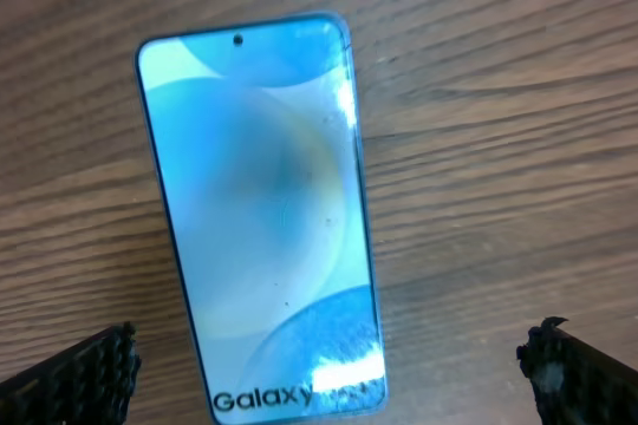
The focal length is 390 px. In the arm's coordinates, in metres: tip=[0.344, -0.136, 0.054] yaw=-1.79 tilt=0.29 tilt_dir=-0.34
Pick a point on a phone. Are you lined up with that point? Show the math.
Phone: pixel (249, 84)
Going straight down, the gripper lands at: (312, 276)
Error right in the picture ≈ -0.022 m
Error up in the picture ≈ 0.071 m
Picture right, in the arm's axes = (cos(yaw), sin(yaw)) = (cos(-1.79), sin(-1.79)) = (-0.217, -0.976)
Picture up, in the arm's axes = (-sin(yaw), cos(yaw)) = (0.976, -0.217)
Move = error right * picture right + error up * picture up = -0.022 * (-0.217, -0.976) + 0.071 * (0.976, -0.217) = (0.074, 0.006) m
New position = tip + move = (0.344, -0.136) + (0.074, 0.006) = (0.418, -0.130) m
Length of the move = sqrt(0.074^2 + 0.006^2) = 0.074 m
Lined up (within 0.02 m)? 0.074 >= 0.02, so no
